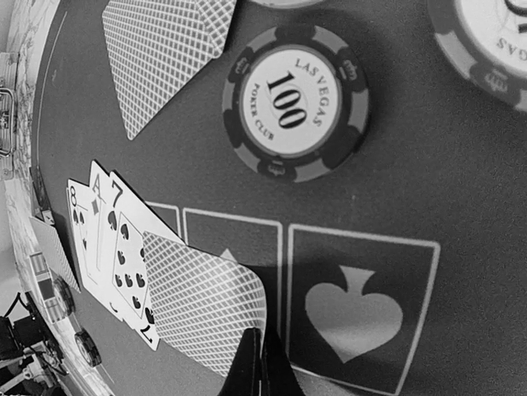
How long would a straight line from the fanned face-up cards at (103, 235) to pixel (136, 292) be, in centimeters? 4.0 cm
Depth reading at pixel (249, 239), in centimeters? 9.1 cm
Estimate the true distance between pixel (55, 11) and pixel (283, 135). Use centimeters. 26.7 cm
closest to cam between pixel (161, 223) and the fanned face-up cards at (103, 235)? pixel (161, 223)
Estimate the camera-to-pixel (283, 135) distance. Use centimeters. 6.8 cm
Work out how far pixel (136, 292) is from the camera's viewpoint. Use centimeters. 14.1 cm
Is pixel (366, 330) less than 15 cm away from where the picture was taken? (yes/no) yes
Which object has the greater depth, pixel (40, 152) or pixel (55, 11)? pixel (40, 152)
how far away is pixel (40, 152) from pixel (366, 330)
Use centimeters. 29.5 cm
